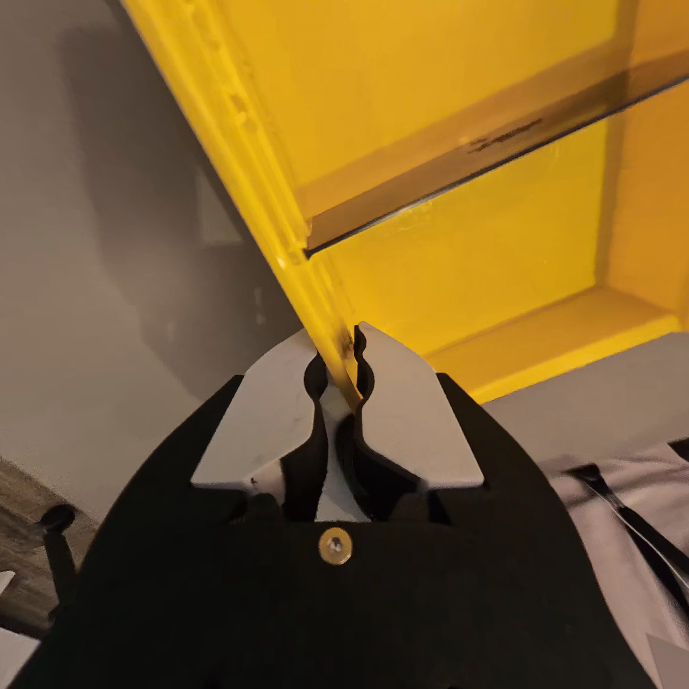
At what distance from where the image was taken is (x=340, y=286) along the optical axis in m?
0.18

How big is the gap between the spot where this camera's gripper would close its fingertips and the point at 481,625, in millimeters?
116

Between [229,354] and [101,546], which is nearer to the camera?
[101,546]

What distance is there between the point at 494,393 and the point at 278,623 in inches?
7.74

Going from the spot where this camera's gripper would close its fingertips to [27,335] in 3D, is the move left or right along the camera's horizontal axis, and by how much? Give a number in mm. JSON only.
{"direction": "left", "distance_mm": 204}

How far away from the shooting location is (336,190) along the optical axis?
0.529 ft

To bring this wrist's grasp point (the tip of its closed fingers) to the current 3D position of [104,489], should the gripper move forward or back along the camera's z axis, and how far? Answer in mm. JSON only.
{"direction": "forward", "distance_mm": 123}

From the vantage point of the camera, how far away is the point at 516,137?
0.15 m

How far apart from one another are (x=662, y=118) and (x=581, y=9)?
68 mm

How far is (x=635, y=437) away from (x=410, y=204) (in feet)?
1.36

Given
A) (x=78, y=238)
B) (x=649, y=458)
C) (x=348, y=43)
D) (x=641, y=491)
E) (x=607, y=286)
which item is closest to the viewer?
(x=348, y=43)

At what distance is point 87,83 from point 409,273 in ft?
0.61

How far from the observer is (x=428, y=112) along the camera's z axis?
15.0 cm

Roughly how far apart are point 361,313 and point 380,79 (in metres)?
0.12

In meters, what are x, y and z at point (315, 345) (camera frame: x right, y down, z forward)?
(-0.011, 0.000, 0.108)

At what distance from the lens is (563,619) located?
0.138 feet

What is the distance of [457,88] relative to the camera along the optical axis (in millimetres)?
146

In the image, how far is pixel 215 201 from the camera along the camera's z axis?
0.16 m

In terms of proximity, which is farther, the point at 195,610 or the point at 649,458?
the point at 649,458

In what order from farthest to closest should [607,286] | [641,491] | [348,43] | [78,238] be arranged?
[641,491] → [607,286] → [78,238] → [348,43]

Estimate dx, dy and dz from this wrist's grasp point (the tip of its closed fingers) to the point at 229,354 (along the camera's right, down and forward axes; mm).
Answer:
(-84, 16, 68)

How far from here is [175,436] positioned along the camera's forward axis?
2.91 inches

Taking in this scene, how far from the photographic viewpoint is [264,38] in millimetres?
127

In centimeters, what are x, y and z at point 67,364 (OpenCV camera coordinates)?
(-19.1, 1.4, 20.0)

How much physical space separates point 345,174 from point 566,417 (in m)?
0.32

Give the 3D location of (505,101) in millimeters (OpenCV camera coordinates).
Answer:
(84, -127, 152)
